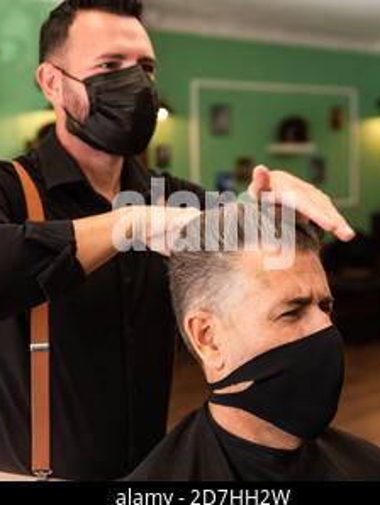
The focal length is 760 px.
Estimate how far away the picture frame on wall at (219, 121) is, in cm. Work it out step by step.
Edges: (219, 102), (219, 136)
Real size ≈ 29.8 cm
Size in the image = 136 − 102 = 34 px
Distance = focal length × real size / size in the image = 760 × 29.8 / 34 = 666.1 cm
